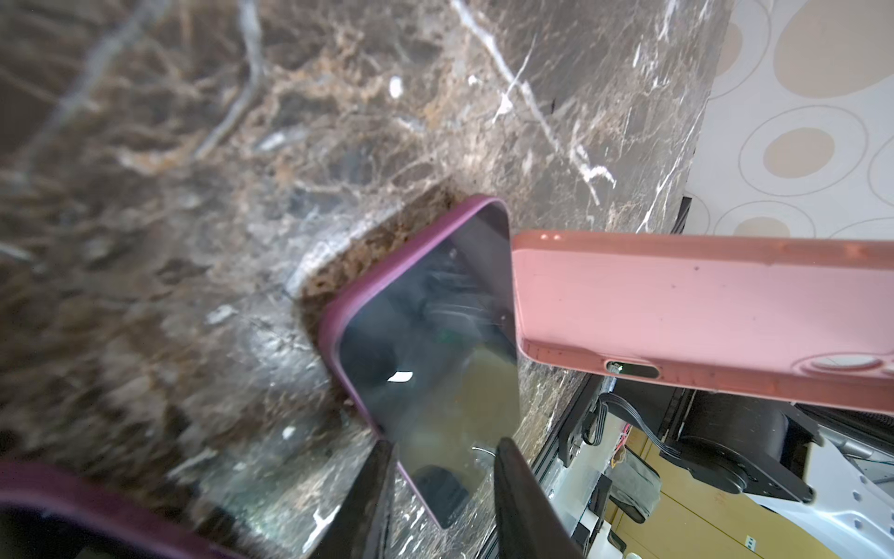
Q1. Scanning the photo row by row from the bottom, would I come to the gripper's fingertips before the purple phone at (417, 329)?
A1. Yes.

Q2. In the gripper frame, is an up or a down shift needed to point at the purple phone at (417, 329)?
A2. In the gripper's frame, pointing straight at the purple phone at (417, 329) requires the gripper to move up.

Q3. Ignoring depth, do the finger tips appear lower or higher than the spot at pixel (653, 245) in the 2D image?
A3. The finger tips are lower in the 2D image.

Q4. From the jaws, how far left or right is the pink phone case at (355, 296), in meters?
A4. Roughly 0.020 meters to the left for the pink phone case at (355, 296).

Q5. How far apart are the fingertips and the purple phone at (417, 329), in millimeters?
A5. Around 38 millimeters, I'd say.

